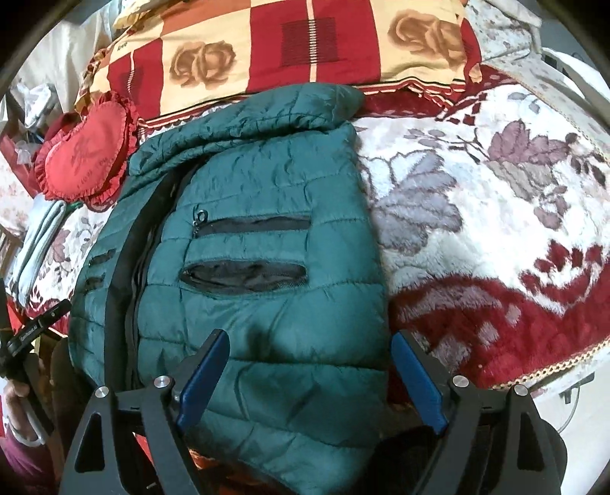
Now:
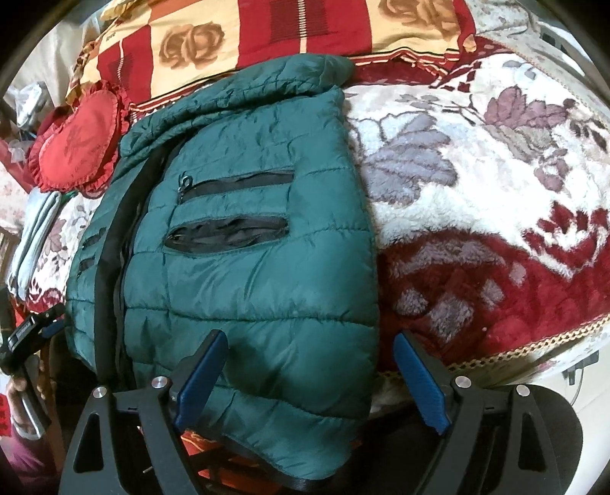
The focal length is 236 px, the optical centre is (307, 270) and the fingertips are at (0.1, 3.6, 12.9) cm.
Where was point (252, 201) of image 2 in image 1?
[270, 246]
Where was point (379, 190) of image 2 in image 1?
[390, 238]
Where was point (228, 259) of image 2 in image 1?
[250, 304]
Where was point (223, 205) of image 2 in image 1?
[241, 247]
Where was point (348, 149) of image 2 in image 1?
[362, 195]
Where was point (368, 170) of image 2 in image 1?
[379, 215]
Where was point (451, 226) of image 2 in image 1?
[454, 273]
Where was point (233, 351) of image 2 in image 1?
[255, 389]
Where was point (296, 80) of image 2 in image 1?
[309, 115]
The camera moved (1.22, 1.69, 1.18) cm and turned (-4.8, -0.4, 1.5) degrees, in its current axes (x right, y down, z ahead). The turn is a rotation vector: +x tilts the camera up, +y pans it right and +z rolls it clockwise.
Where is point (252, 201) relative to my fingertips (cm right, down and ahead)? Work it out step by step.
Match in image 1: (270, 246)
Lens distortion: too large to triangulate
Depth by eye: about 15.5 cm
Right of the camera: about -3.8 cm
Down from the camera: about -4.7 cm
From the fingertips = (right, down, depth) - fingertips = (-3.8, -4.7, 15.5) - (0.1, 3.6, 12.9) = (-3.9, -8.3, 2.6) cm
Between the fingers? no
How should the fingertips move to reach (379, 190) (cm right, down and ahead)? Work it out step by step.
Match in image 1: (390, 238)
Lens distortion: too large to triangulate
Depth by eye: about 16.2 cm
Right of the camera: about 5.4 cm
Down from the camera: about -5.9 cm
From the fingertips = (right, down, depth) - fingertips = (5.4, -5.9, 16.2) - (0.1, 3.6, 12.9) = (5.3, -9.5, 3.3) cm
Between the fingers? no
